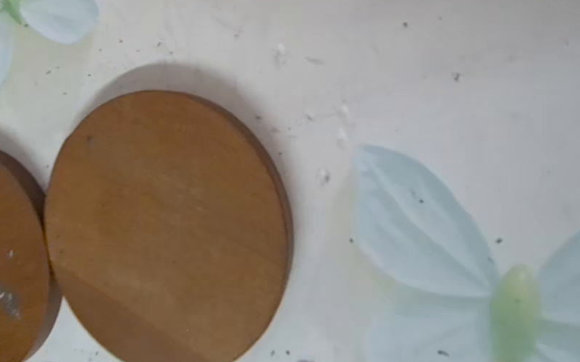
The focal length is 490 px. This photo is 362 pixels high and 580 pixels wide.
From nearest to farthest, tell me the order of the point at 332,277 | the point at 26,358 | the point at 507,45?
the point at 507,45
the point at 332,277
the point at 26,358

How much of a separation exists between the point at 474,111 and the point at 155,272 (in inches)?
5.08

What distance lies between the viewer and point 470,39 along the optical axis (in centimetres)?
17.7

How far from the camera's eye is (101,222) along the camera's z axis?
199mm

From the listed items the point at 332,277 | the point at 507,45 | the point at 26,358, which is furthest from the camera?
the point at 26,358

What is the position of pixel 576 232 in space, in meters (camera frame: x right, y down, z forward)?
(0.085, 0.013, 0.180)

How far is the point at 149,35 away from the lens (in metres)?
0.20

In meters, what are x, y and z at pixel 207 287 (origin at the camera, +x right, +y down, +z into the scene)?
(-0.034, 0.038, 0.193)

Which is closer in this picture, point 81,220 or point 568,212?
point 568,212

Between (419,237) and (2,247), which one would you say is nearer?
(419,237)

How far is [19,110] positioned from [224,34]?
0.11 metres

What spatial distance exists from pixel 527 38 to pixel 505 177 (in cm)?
4.3

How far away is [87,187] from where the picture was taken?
0.20m

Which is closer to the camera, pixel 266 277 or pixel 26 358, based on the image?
pixel 266 277

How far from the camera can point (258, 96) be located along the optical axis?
191 mm

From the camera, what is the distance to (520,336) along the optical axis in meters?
0.19

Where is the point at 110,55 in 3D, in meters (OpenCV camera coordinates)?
(-0.080, -0.052, 0.201)

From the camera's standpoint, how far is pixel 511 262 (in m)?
0.18

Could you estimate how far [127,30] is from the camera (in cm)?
19.8

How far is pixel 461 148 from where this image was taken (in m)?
0.18

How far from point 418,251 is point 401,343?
31mm

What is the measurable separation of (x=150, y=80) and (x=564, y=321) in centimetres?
16.3
